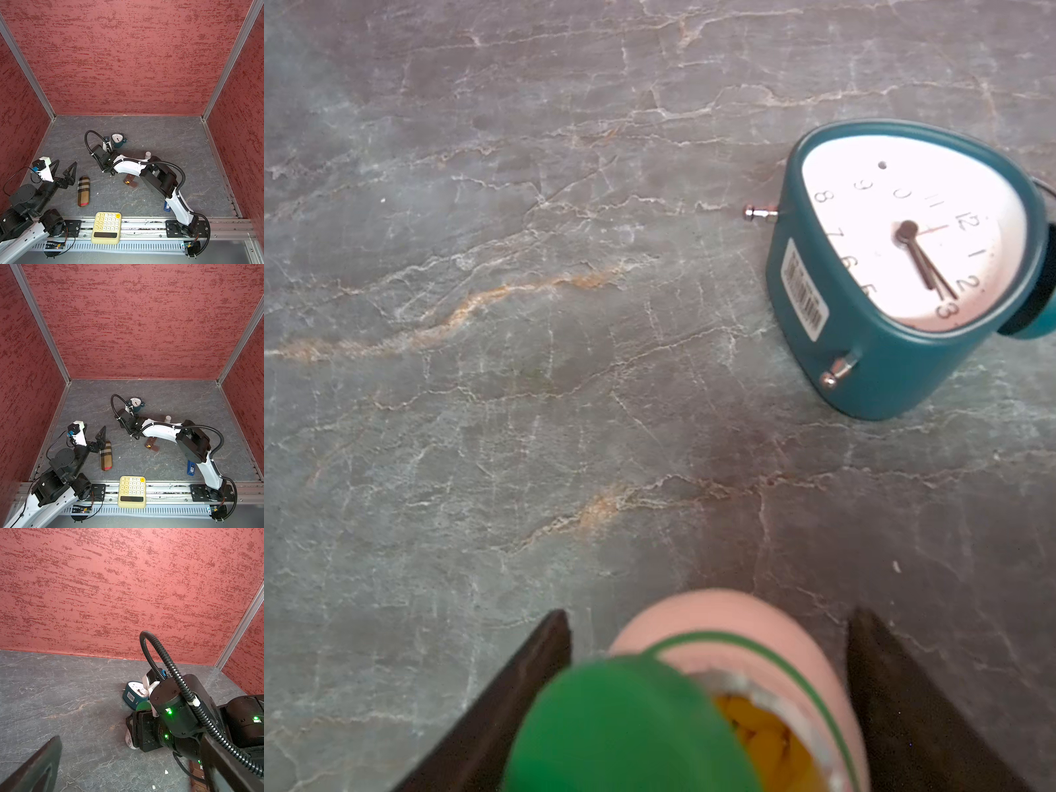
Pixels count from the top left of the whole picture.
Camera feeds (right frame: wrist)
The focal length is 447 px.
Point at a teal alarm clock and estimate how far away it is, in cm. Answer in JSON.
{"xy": [900, 276], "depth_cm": 14.4}
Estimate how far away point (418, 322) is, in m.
0.210
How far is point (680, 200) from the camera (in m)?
0.221
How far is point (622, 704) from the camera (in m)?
0.054
